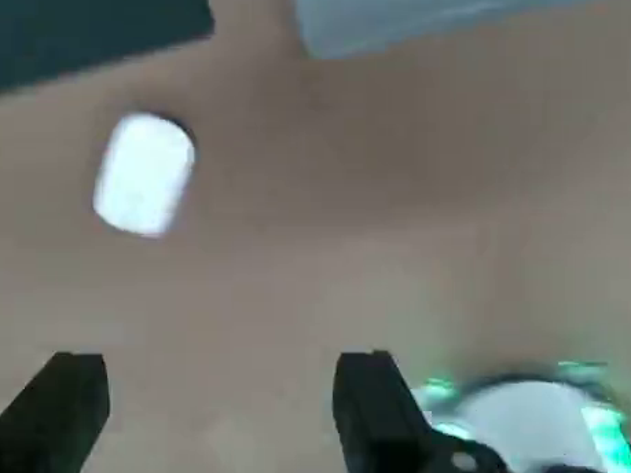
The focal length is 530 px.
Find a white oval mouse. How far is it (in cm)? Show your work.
Position in the image: (147, 164)
Endpoints: (104, 160), (182, 188)
Size in pixels = sqrt((182 - 104)^2 + (188 - 160)^2) = 83 px
Actual size: about 6.3 cm
Distance from the camera = focal length * actual size / size in pixels = 530 * 6.3 / 83 = 40.2 cm
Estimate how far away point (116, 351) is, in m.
0.57
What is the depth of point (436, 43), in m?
0.36
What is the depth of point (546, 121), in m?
0.39
